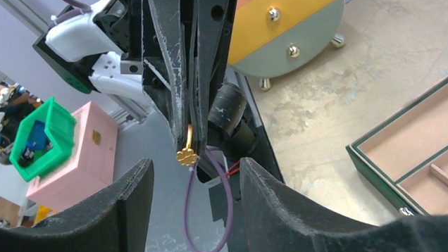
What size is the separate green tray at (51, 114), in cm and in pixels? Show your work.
True span: about 17.3 cm
Opposite edges: (13, 165), (73, 117)
Apparent span = sqrt((73 - 13)^2 + (165 - 117)^2) = 77 px
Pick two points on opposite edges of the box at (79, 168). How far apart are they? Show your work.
True span: about 27.2 cm
Opposite edges: (54, 210), (111, 117)
Apparent span = sqrt((111 - 54)^2 + (210 - 117)^2) = 109 px
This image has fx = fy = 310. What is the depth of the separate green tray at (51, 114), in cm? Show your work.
Distance from the camera = focal length * true span / apparent span = 310 * 17.3 / 77 = 69.6 cm
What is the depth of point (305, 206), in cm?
8.6
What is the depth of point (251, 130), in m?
0.555
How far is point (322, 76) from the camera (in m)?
0.546
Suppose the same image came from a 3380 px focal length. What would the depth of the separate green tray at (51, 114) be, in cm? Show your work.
Distance from the camera = focal length * true span / apparent span = 3380 * 17.3 / 77 = 759.4 cm
